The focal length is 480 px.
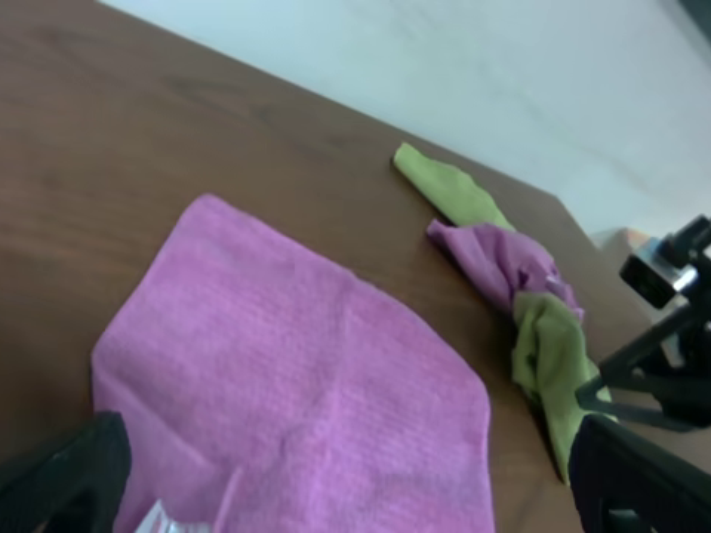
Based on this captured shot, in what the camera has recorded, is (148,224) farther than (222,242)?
No

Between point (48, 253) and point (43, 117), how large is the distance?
12.8cm

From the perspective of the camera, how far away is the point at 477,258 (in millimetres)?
573

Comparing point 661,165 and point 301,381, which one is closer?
point 301,381

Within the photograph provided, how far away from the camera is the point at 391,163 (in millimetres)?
657

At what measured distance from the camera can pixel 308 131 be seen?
57.6 centimetres

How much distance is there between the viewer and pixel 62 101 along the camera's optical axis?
0.367 meters

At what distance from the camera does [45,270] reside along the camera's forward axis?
0.907 feet

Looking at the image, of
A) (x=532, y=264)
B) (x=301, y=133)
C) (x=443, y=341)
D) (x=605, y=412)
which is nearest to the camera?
(x=605, y=412)

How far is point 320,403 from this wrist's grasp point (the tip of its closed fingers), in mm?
249

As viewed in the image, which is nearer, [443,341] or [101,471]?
[101,471]

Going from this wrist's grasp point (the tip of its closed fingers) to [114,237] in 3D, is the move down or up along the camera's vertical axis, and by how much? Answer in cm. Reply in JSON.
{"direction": "up", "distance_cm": 5.3}

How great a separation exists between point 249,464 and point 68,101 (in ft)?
1.016

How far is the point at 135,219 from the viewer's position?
339 millimetres

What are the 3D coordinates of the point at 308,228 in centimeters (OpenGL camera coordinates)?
(-4.4, 3.5, -45.4)

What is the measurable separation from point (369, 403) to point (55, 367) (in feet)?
0.687

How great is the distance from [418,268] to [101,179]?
12.59 inches

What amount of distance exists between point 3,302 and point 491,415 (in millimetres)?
383

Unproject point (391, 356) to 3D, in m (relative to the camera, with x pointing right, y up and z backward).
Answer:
(0.031, -0.076, -0.409)

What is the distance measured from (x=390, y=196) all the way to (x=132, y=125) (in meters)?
0.303

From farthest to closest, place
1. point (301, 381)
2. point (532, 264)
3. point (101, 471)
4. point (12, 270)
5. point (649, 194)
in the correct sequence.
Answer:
point (649, 194) > point (532, 264) > point (301, 381) > point (12, 270) > point (101, 471)

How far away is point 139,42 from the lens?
18.99 inches

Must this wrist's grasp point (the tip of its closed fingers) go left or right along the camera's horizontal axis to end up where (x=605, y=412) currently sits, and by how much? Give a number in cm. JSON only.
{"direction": "right", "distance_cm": 18.9}

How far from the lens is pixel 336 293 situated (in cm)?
41.5

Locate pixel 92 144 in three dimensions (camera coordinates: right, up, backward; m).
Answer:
(-0.200, 0.093, -0.359)

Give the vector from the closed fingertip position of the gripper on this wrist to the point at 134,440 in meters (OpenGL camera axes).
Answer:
(-0.113, -0.057, -0.153)

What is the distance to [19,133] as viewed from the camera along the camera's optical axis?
12.79 inches
